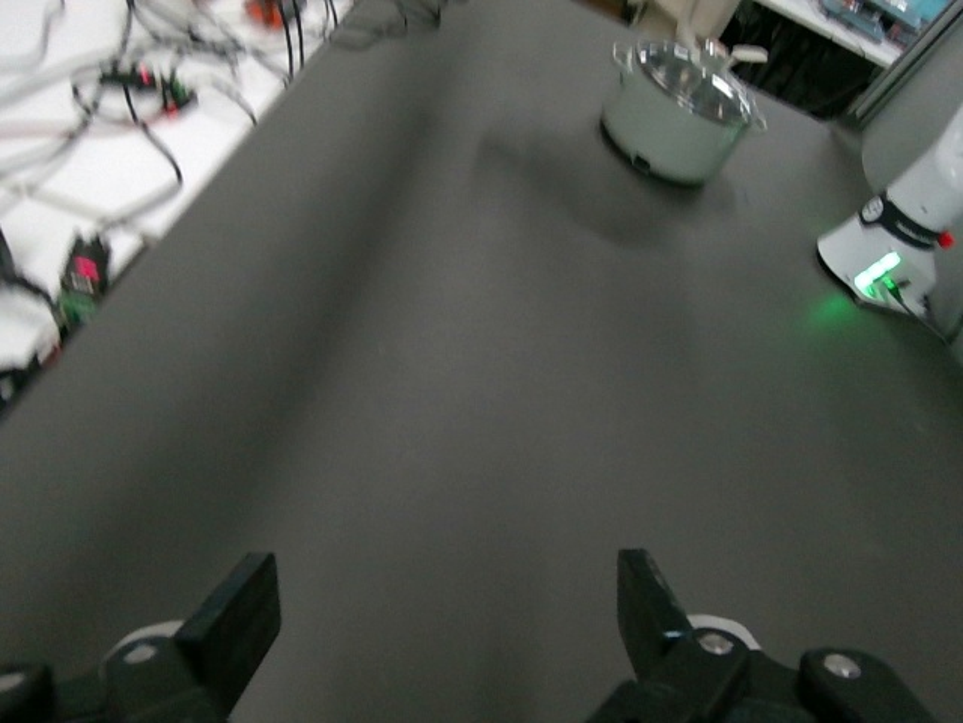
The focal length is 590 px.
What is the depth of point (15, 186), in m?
0.57
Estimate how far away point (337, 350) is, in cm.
59.0
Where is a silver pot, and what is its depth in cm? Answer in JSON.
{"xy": [680, 112], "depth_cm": 91.7}
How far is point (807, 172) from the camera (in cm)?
126.3
